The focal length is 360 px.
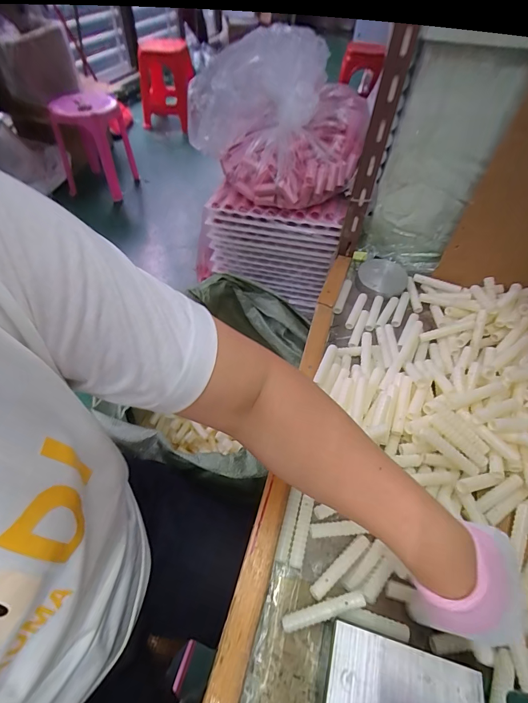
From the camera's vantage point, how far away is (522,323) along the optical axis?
53.0cm

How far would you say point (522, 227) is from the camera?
2.153ft

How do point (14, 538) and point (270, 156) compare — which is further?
point (270, 156)

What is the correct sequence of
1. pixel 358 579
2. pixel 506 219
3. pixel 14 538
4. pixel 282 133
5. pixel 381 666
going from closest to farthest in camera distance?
pixel 14 538
pixel 381 666
pixel 358 579
pixel 506 219
pixel 282 133

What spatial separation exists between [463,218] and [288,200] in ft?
1.026

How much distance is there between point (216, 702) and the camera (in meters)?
0.290

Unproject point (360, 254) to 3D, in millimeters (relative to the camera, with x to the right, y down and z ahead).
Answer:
(191, -191, 700)

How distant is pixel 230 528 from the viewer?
1.523 ft

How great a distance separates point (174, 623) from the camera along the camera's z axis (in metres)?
0.446

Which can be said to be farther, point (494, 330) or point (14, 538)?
point (494, 330)

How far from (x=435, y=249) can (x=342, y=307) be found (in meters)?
0.234

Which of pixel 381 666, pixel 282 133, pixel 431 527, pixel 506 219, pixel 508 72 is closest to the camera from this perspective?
pixel 431 527

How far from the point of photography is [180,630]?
1.473 feet

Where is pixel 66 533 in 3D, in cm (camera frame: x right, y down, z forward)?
(-12.7, 11.7, 22.8)

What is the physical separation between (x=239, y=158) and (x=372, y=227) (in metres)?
0.299

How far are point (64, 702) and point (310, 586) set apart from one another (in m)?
0.234

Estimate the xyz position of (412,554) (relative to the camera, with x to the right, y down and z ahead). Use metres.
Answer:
(0.109, 0.149, 0.260)

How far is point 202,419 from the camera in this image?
29.6 centimetres

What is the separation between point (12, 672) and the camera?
234 millimetres

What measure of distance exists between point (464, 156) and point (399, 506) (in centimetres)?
55.4

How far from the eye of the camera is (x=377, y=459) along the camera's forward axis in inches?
10.90

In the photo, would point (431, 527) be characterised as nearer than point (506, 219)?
Yes
